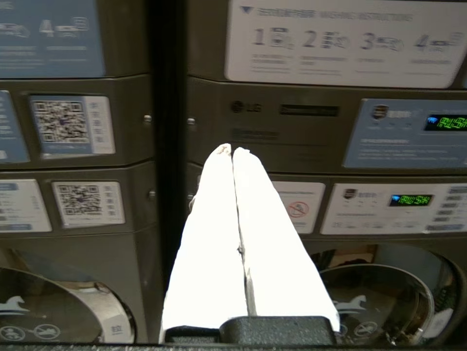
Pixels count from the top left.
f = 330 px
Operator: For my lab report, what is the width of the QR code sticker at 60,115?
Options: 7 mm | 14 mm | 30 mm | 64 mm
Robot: 64 mm
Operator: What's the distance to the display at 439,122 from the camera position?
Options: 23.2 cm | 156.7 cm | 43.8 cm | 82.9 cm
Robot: 43.8 cm
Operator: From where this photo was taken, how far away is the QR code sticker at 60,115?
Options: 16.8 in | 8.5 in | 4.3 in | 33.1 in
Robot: 16.8 in
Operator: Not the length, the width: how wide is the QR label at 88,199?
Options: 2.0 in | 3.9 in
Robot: 3.9 in
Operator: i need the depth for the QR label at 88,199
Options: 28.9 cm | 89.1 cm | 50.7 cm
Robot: 50.7 cm
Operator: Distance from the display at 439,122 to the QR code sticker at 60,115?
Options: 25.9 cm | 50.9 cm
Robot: 50.9 cm
